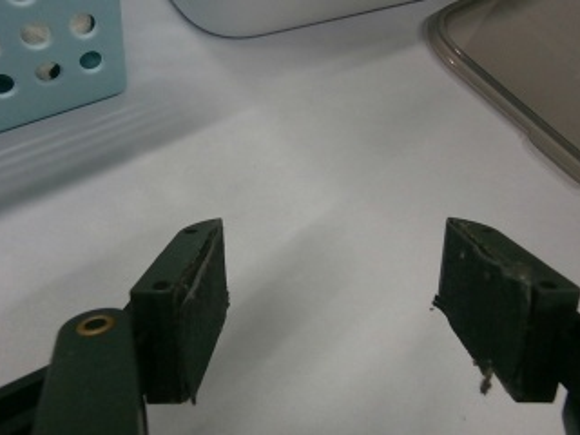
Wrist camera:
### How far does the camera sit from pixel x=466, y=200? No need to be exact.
Maybe 19 centimeters.

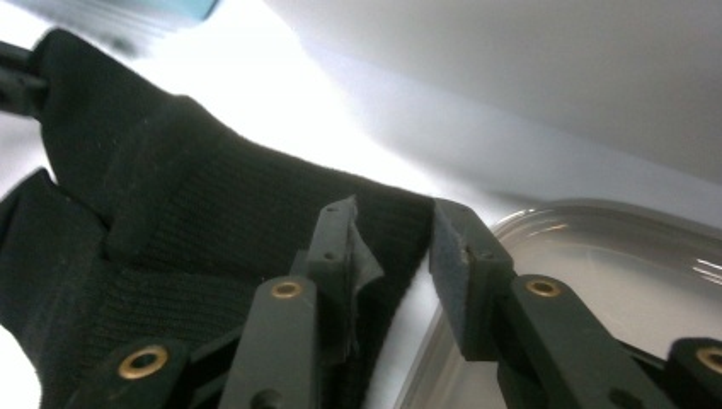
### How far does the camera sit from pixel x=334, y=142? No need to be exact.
Maybe 14 centimeters.

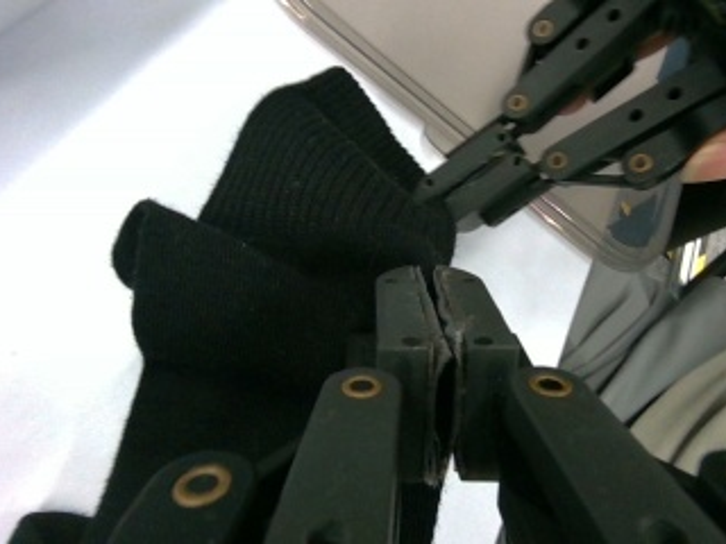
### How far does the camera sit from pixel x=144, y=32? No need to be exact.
Maybe 17 centimeters.

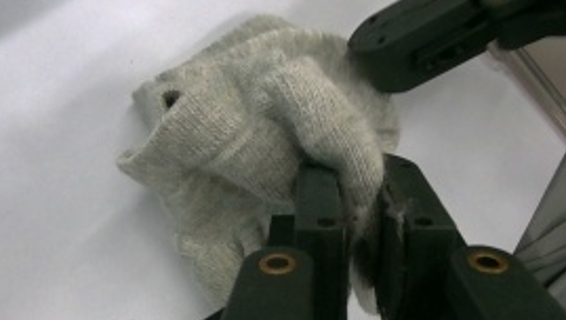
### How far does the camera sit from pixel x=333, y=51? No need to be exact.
Maybe 15 centimeters.

